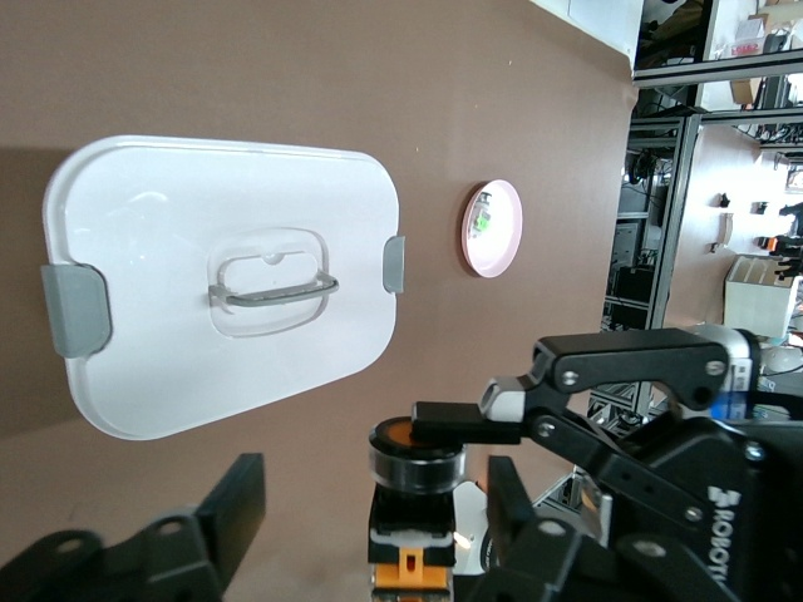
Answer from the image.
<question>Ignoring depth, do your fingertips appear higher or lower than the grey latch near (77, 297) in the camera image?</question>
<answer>lower</answer>
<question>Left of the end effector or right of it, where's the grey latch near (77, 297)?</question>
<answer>left</answer>
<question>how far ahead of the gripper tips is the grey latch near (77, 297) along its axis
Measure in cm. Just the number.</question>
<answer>17.0</answer>
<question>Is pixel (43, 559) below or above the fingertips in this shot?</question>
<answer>below</answer>
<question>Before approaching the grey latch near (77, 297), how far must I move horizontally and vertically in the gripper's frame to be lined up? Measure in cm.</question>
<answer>left 21.4 / up 5.3</answer>
